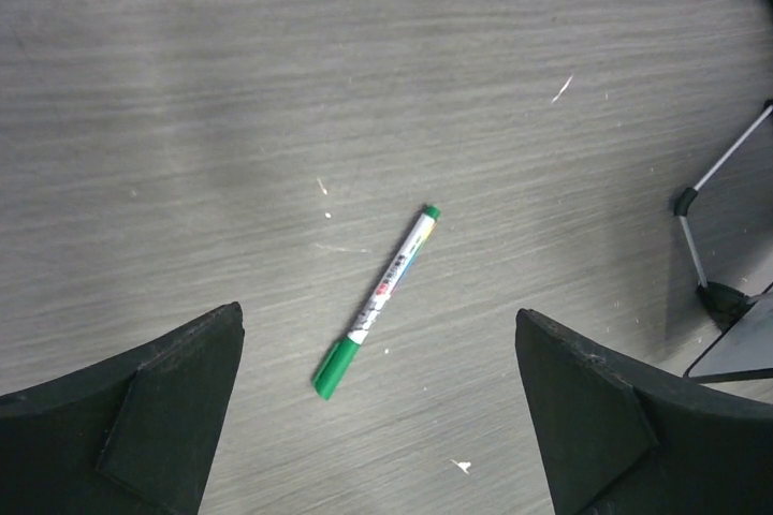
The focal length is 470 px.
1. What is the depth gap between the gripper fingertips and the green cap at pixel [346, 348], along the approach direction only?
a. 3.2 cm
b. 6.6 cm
b.
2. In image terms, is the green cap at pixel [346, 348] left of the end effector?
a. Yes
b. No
a.
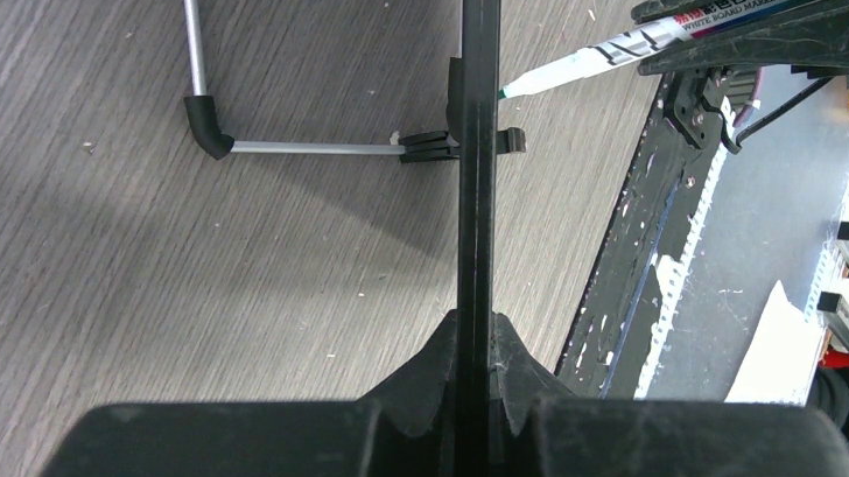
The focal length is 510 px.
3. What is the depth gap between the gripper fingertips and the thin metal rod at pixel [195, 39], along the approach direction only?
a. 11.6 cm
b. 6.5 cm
a.
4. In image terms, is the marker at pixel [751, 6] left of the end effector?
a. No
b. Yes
a.
